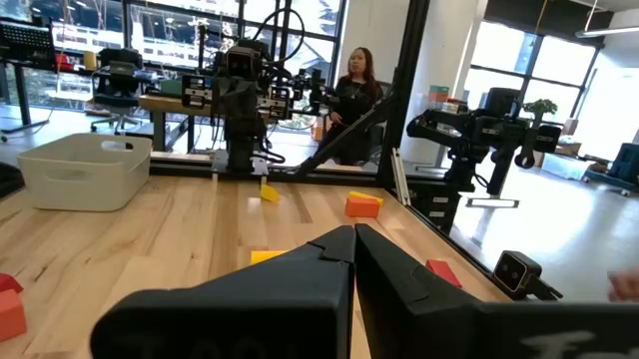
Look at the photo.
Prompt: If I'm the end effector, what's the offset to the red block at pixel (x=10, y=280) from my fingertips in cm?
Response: Left 31.7 cm, then down 14.3 cm, then forward 16.5 cm.

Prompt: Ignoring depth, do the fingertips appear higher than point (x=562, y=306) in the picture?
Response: Yes.

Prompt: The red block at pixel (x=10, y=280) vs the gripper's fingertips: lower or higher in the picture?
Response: Lower.

